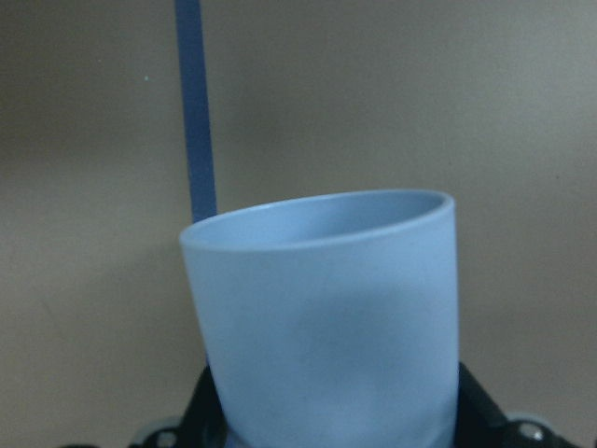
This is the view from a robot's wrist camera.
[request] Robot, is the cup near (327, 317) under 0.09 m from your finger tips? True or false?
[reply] True.
